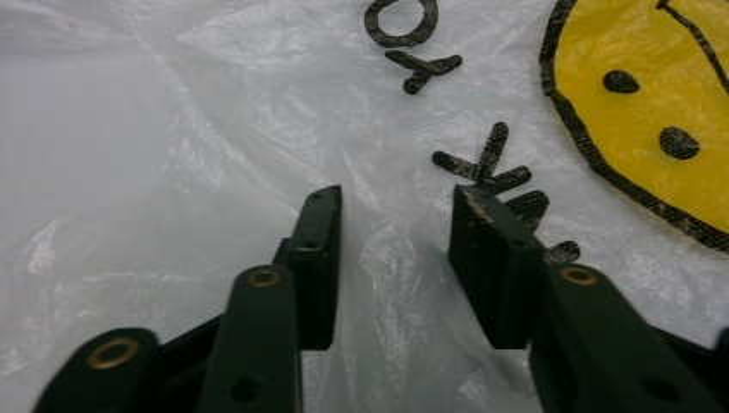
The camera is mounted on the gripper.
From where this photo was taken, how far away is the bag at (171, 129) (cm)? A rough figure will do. 14 cm
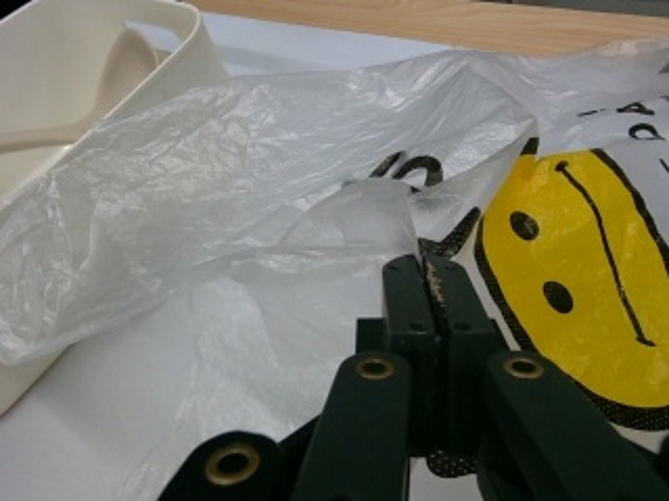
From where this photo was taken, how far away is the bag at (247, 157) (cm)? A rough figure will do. 26 cm
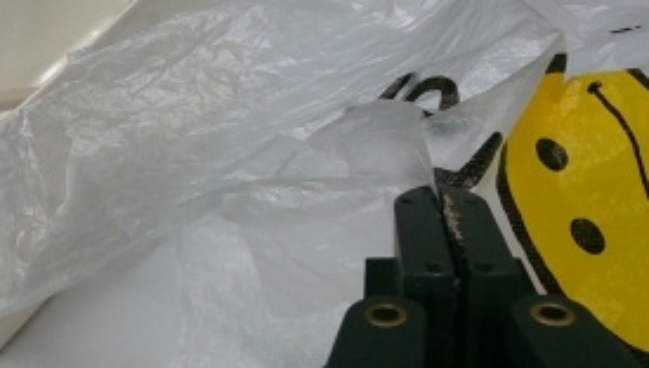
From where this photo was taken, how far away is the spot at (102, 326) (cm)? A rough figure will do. 27 cm
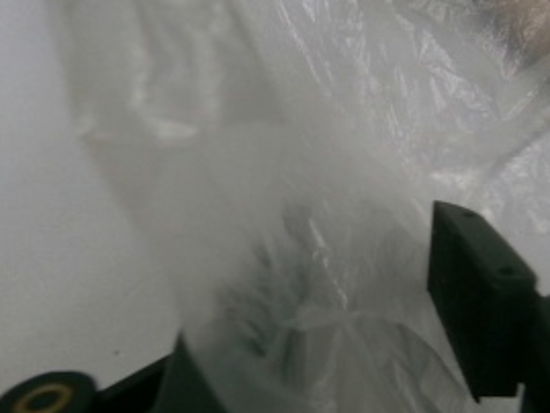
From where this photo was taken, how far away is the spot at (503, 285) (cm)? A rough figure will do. 6 cm
